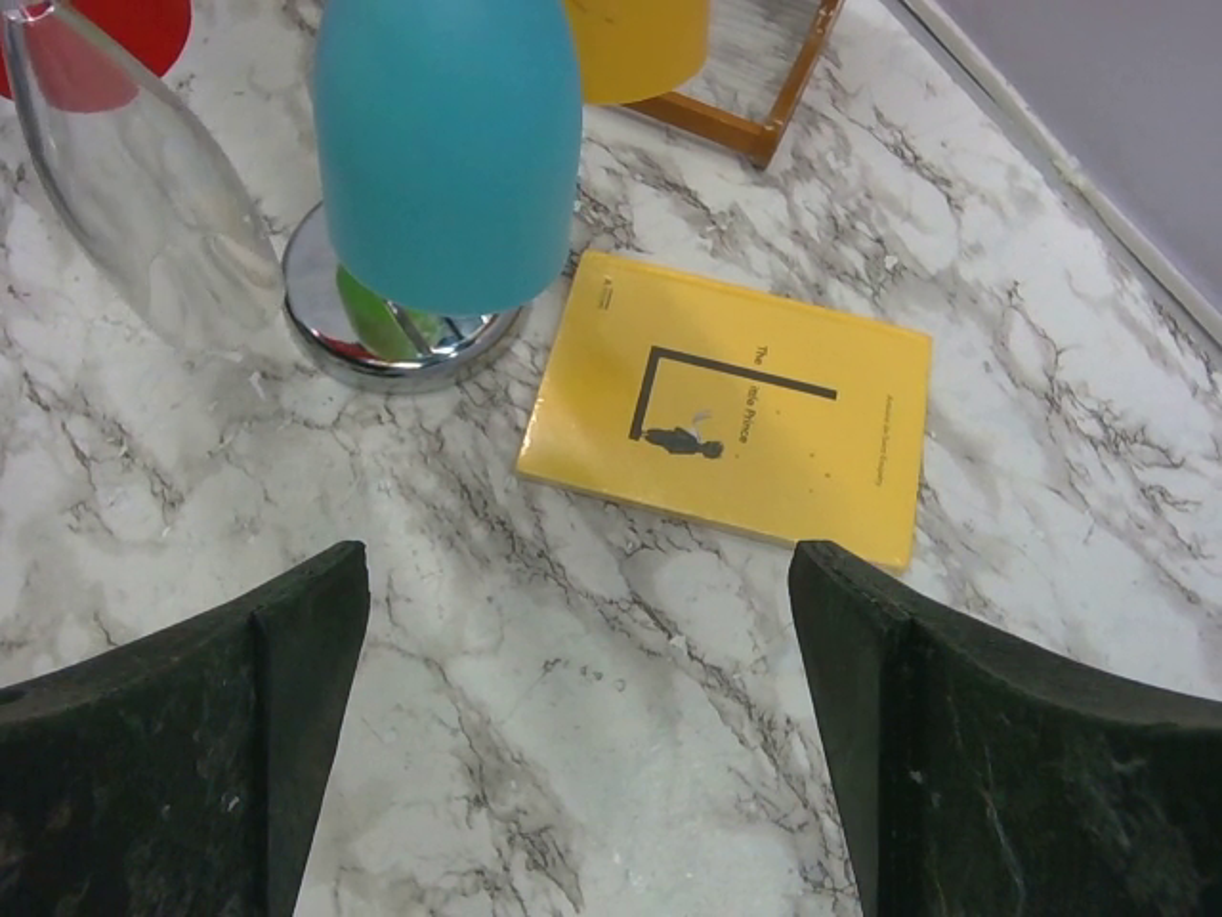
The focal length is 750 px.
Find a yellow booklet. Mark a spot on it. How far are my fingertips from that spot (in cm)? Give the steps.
Where the fingertips would meet: pixel (580, 554), depth ≈ 14.9 cm
Yellow booklet: pixel (739, 409), depth ≈ 42.1 cm
Ahead = object depth - fingertip depth = 42.1 - 14.9 = 27.2 cm
Right of the fingertips ≈ 7.7 cm
Down from the fingertips ≈ -4.7 cm
Distance = sqrt(ahead^2 + right^2 + down^2) = sqrt(27.2^2 + 7.7^2 + (-4.7)^2) = 28.7 cm
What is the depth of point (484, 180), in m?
0.20
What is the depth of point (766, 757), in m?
0.37
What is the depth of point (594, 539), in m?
0.40
